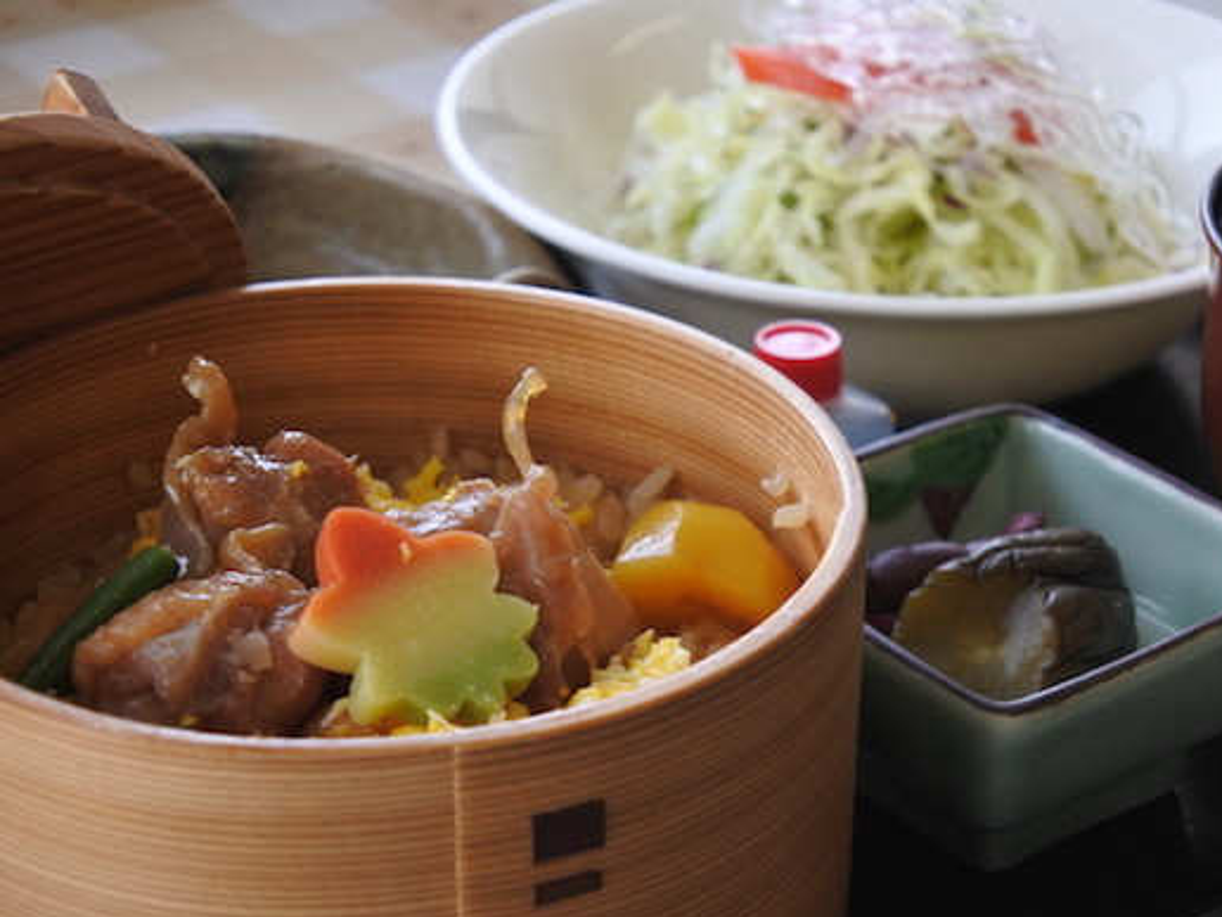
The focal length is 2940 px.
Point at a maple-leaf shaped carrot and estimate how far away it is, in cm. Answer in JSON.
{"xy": [413, 621], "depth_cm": 50.2}
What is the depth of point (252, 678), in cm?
49.9
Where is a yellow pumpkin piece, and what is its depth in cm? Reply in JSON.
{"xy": [702, 567], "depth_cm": 54.8}
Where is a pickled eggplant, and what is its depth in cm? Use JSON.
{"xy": [1021, 612], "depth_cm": 60.5}
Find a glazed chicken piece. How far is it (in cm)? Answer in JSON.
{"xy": [541, 576], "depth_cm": 51.7}
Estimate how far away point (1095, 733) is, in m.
0.57
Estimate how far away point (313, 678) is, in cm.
50.3
